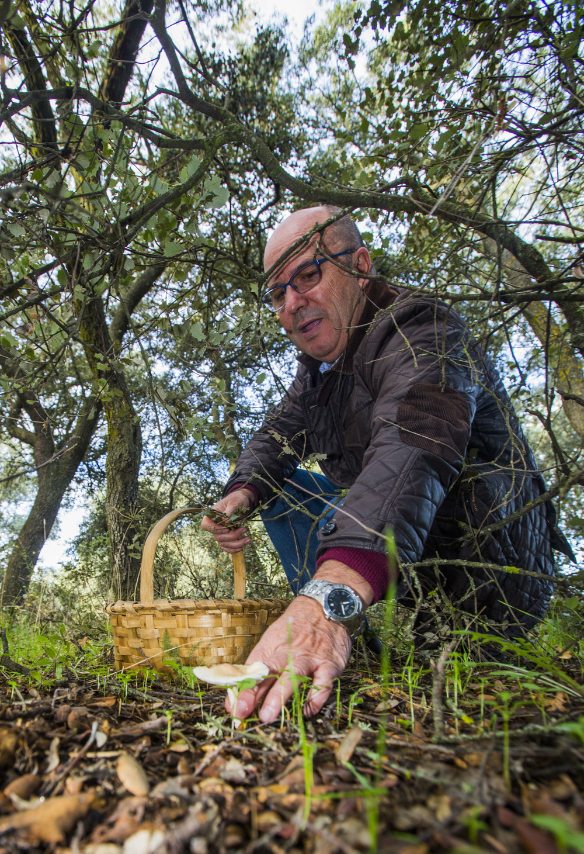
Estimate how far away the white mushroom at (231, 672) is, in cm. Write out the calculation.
Endpoints: (194, 674), (269, 669)
Real span ≈ 6.6 cm
Apparent span = √((269 − 194)² + (674 − 669)²) = 75 px
Focal length ≈ 470 px
Depth = focal length × real span / apparent span = 470 × 6.6 / 75 = 41.4 cm
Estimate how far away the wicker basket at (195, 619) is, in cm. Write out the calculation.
Endpoints: (106, 606), (286, 605)
Real span ≈ 24.5 cm
Apparent span = √((286 − 106)² + (606 − 605)²) = 180 px
Depth = focal length × real span / apparent span = 470 × 24.5 / 180 = 64.0 cm
